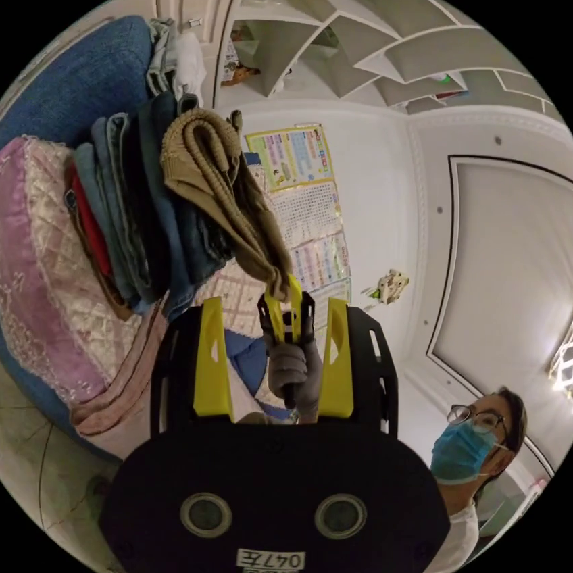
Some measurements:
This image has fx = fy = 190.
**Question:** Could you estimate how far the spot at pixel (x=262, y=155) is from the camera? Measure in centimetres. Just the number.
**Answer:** 278.5

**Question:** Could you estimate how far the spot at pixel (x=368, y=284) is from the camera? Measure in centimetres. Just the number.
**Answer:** 441.6

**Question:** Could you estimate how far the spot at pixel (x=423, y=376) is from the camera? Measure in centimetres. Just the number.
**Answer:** 584.9

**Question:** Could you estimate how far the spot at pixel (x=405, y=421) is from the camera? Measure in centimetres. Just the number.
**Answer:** 477.9

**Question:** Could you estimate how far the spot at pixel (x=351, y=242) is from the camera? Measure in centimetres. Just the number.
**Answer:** 385.9

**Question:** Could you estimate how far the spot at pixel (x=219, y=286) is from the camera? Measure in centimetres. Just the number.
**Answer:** 198.2

